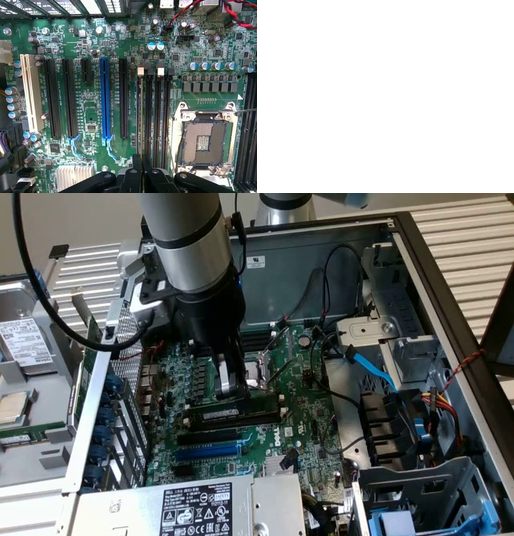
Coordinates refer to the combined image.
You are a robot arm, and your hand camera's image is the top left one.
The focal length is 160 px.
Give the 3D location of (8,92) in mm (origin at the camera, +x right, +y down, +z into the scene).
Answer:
(-134, -7, 175)

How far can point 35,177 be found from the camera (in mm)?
205

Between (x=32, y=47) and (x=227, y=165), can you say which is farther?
(x=227, y=165)

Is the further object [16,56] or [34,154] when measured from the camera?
[34,154]

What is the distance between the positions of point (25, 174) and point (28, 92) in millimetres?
108

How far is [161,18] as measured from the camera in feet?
0.55

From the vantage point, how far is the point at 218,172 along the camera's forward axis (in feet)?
0.64

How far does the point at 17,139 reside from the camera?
182 mm

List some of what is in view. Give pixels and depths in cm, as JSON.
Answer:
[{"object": "ram", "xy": [139, 121], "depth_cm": 18.7}, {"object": "open CPU socket", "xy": [203, 142], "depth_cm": 19.1}]

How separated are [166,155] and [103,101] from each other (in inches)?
4.01

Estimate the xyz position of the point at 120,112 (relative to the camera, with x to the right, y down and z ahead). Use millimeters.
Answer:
(-9, 16, 184)

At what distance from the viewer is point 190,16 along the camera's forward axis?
166mm

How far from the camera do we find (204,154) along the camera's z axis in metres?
0.19

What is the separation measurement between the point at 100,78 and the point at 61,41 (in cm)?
6.0

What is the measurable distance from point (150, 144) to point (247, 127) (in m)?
0.12

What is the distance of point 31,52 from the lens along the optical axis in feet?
0.57

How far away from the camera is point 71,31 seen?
0.17 m
